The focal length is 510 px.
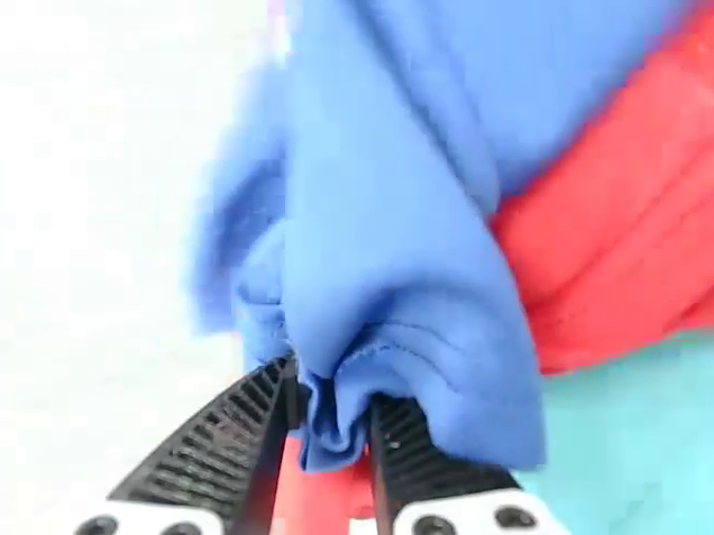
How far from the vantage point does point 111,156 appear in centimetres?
17.9

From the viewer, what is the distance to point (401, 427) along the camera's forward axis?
9.7cm

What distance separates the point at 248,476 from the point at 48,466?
0.177 m

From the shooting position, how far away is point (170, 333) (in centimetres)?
19.3

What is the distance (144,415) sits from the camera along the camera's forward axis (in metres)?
0.203

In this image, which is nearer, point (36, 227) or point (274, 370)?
point (274, 370)

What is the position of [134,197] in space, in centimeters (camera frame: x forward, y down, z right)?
(18.2, -2.5, -8.0)

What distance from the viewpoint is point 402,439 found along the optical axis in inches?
3.67

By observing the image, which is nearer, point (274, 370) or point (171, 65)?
point (274, 370)

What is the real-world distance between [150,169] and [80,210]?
0.031 m

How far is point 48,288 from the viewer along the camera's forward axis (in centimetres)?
19.2

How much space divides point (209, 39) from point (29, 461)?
0.187m

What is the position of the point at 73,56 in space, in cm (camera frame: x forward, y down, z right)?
(17.2, -7.2, -9.7)

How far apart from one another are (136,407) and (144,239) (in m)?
0.069

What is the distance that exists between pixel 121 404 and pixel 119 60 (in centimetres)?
12.9

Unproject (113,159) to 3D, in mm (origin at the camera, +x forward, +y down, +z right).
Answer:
(179, -38, -86)

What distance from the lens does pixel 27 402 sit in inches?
8.13

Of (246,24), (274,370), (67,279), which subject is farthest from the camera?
(67,279)

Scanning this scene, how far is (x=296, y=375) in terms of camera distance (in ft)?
0.387

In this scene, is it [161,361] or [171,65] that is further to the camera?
[161,361]

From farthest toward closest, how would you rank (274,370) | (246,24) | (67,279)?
(67,279) → (246,24) → (274,370)

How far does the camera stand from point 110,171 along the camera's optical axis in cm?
18.0
